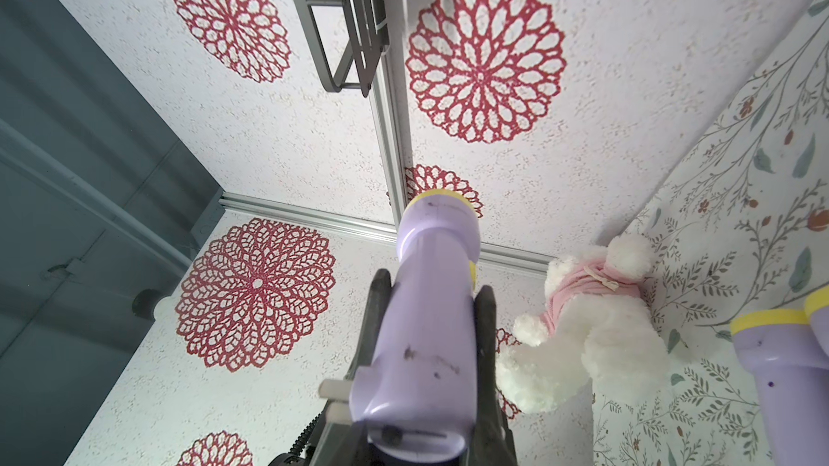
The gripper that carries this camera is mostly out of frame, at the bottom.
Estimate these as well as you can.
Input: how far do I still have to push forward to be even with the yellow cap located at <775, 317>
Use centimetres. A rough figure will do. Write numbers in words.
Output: Eleven centimetres.
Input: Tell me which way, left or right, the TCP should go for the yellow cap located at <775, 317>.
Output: Right.
